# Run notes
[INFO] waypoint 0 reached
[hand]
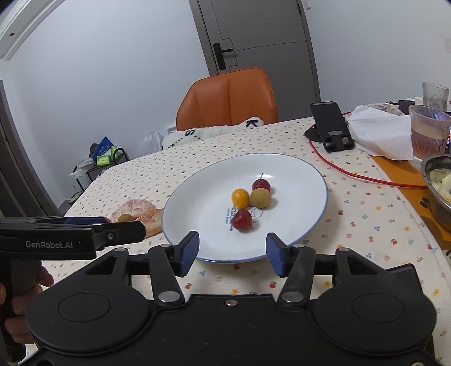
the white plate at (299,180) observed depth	27.3cm
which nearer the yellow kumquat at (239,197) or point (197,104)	the yellow kumquat at (239,197)
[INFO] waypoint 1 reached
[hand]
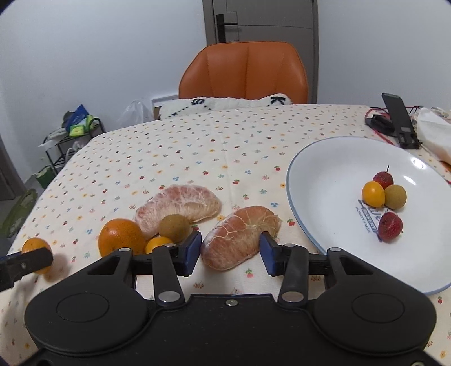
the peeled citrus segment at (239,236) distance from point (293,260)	7.5cm
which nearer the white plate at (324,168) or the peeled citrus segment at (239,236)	the peeled citrus segment
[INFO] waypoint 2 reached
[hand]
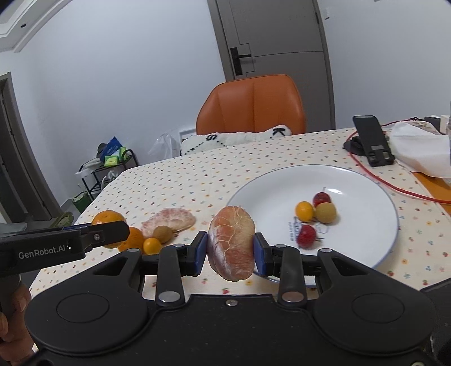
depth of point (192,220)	30.1cm
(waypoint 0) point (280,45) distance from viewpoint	138.5cm
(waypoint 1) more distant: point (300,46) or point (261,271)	point (300,46)
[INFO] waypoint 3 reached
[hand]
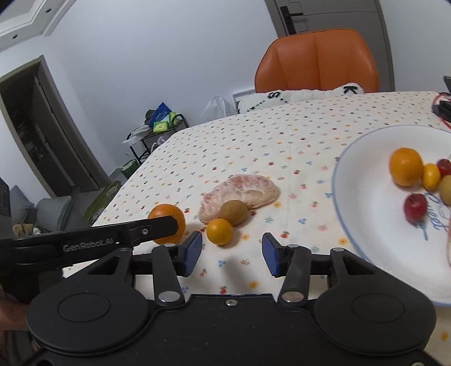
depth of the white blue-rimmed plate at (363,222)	14.1cm
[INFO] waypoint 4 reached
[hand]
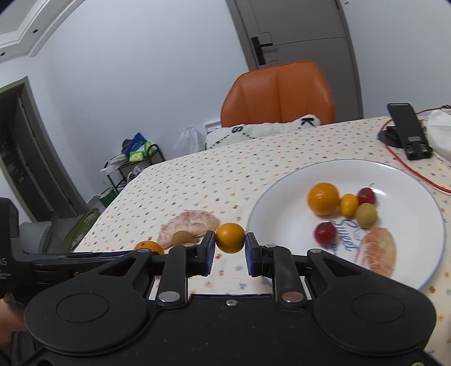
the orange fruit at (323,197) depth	21.0cm
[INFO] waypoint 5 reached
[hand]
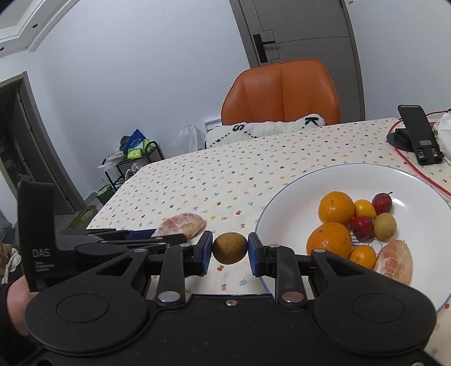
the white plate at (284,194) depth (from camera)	22.6cm
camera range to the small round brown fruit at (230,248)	12.1cm
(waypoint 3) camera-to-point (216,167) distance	31.7cm
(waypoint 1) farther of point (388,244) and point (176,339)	point (388,244)
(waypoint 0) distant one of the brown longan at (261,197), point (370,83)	point (370,83)
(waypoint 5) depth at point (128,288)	5.7cm
